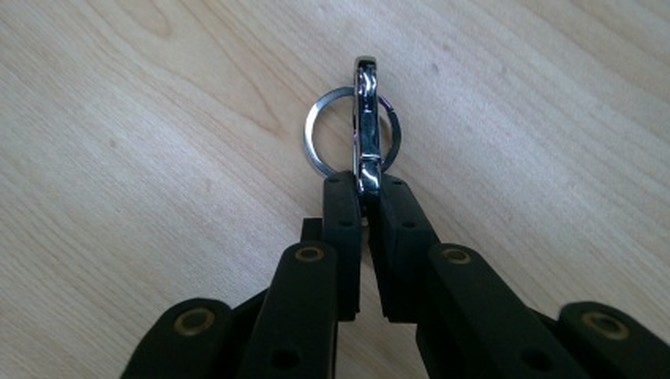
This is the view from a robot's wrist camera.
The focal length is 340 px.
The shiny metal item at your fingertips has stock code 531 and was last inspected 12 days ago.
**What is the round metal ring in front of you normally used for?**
Holding keys together.

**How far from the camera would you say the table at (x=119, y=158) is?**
11.2 cm

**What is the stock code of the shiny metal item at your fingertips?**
531

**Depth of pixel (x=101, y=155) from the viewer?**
11.2 cm

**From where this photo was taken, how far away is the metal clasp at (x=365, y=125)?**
8.7 cm

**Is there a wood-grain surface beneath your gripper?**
Yes, there is.

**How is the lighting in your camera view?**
The lighting is soft and a little dim, with a pale sheen on the surface and darker corners.

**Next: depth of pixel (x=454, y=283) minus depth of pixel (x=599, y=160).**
-4.6 cm

